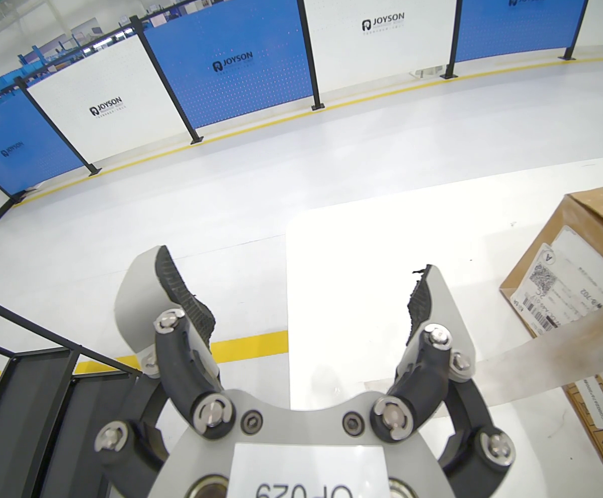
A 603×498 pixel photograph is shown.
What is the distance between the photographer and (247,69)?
7.641ft

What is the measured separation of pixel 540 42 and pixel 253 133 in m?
3.23

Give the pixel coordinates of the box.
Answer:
(582,267)

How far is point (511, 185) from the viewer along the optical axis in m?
0.48

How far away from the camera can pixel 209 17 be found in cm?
202.2

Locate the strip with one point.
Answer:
(541,357)

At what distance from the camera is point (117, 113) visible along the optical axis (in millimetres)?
2439

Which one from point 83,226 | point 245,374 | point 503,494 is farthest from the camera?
point 83,226

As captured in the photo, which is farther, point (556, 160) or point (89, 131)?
point (89, 131)

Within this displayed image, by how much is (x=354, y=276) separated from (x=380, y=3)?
2819 mm

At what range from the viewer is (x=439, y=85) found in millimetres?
2413

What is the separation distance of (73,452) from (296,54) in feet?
10.27

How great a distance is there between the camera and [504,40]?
228.2 cm

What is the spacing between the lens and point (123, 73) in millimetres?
2214

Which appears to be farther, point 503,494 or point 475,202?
point 475,202

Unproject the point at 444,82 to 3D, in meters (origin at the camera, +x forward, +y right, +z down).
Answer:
(2.447, 1.494, -1.736)

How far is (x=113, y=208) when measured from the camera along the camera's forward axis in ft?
6.78

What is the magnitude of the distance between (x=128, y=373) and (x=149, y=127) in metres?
2.66

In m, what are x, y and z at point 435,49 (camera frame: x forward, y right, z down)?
(2.321, 1.343, -1.993)
